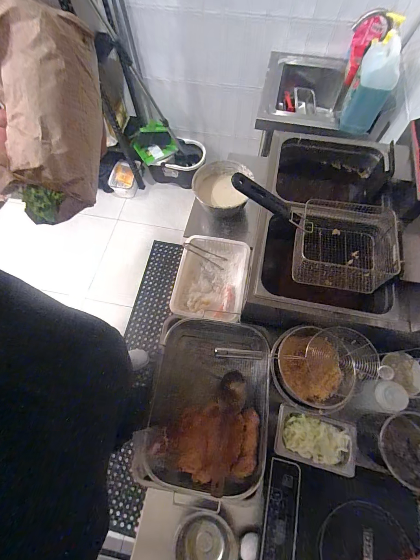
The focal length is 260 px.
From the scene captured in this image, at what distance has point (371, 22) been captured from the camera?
1.04 metres

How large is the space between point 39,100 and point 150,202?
174.3cm

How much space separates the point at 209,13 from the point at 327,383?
1847 mm

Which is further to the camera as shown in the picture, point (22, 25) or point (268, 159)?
point (268, 159)

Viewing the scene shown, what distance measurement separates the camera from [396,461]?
0.56 metres

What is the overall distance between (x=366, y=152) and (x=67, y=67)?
0.80 metres

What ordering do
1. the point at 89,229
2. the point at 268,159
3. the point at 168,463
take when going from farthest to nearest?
the point at 89,229, the point at 268,159, the point at 168,463

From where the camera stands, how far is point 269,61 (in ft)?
4.60

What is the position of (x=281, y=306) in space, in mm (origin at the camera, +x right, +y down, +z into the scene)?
(164, 62, 598)

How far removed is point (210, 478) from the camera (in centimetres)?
56.2

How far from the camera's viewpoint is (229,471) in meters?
0.57

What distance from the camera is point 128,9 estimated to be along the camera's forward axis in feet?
4.97

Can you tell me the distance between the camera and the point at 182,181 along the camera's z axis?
80.50 inches

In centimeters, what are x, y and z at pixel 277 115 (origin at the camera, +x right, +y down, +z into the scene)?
(28.8, -70.9, 111.7)

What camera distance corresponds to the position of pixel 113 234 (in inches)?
76.88

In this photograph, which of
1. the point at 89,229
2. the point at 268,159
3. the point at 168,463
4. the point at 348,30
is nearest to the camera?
the point at 168,463

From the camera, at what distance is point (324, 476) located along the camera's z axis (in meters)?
0.61

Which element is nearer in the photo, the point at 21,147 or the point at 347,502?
the point at 21,147

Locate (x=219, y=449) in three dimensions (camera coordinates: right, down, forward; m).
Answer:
(0.022, 0.389, 0.596)

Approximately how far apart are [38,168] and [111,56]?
1.81 meters

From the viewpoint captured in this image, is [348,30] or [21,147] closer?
[21,147]

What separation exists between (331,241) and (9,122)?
2.281ft

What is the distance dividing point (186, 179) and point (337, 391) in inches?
71.01
